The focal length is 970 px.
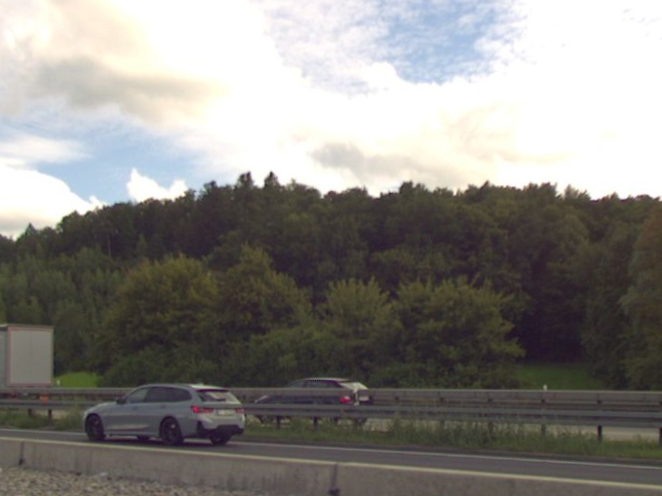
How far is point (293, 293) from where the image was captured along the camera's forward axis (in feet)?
181

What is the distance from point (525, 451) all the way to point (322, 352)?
27.5 metres

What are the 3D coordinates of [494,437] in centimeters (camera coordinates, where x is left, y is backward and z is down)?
(-368, -2185, 419)

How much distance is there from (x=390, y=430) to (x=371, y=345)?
21630 millimetres

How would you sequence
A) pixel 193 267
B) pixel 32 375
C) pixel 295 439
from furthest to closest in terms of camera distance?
pixel 193 267 → pixel 32 375 → pixel 295 439

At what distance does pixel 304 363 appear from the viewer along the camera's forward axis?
158ft

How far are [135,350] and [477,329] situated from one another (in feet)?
78.3

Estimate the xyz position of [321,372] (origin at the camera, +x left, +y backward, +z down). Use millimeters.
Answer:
(520, -47618, 6025)

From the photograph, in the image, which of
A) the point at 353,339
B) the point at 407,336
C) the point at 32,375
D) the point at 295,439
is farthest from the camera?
the point at 353,339

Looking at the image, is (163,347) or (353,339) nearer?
(353,339)

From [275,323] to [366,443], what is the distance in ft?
102

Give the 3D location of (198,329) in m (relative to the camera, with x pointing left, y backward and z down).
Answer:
(8.00, -57.78, 4.81)

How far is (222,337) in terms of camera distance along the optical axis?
52978mm

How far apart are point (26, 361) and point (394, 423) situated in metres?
25.5

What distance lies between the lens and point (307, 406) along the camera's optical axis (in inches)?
835

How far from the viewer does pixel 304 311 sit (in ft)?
179

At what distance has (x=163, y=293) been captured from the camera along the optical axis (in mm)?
57999

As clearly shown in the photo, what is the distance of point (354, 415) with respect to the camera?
2459cm

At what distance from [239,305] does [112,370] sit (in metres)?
13.1

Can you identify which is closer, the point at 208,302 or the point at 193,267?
the point at 208,302

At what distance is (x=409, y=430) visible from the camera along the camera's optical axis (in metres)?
23.0

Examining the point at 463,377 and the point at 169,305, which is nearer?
the point at 463,377

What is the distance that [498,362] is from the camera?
151ft
